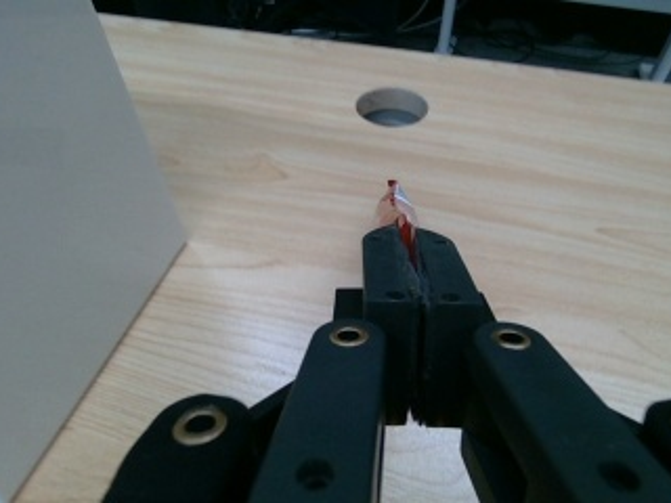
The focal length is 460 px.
<question>Which is further off, the surface at (x=426, y=277) or the box wall seen at (x=28, y=210)?</question>
<answer>the box wall seen at (x=28, y=210)</answer>
<question>Which is further off, the surface at (x=537, y=53) or the surface at (x=481, y=170)?</question>
<answer>the surface at (x=537, y=53)</answer>
<question>Which is further off, the surface at (x=309, y=55) or the surface at (x=625, y=170)?</question>
<answer>the surface at (x=309, y=55)</answer>
<question>Which is further off, the surface at (x=479, y=126) or the surface at (x=315, y=380)?</question>
<answer>the surface at (x=479, y=126)</answer>
